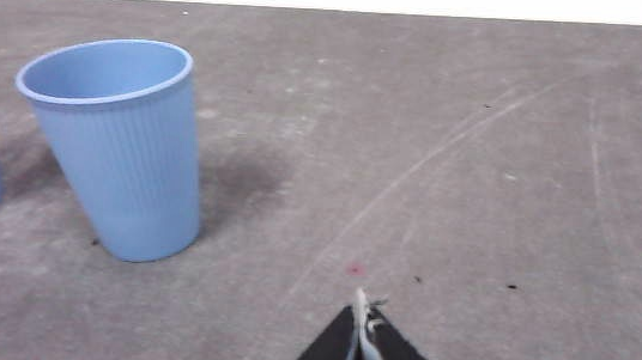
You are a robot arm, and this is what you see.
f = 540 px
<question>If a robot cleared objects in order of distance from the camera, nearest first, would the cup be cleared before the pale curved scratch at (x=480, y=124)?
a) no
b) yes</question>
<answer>b)</answer>
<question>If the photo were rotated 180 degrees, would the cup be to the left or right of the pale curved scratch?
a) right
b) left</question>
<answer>a)</answer>
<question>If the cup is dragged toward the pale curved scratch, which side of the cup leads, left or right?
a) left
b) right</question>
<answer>b)</answer>
